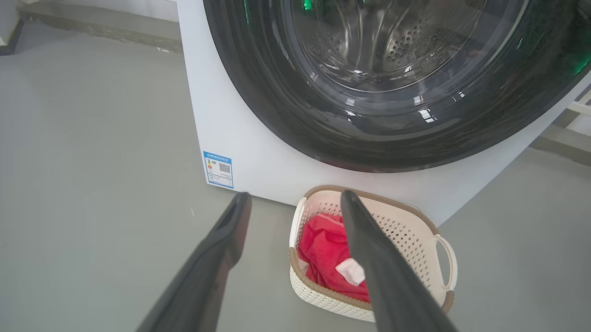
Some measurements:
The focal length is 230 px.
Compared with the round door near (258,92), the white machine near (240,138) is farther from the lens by 0.116 m.
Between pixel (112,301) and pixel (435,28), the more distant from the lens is pixel (112,301).
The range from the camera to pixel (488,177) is 0.402 m.
